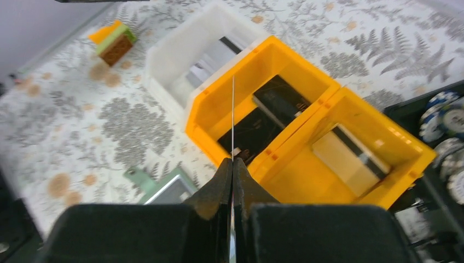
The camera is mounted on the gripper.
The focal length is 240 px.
From the lens, the small orange-and-green block at (115, 39) is about 43.8 centimetres away.
From the image, the width of the small orange-and-green block at (115, 39) is estimated at 7.6 centimetres.
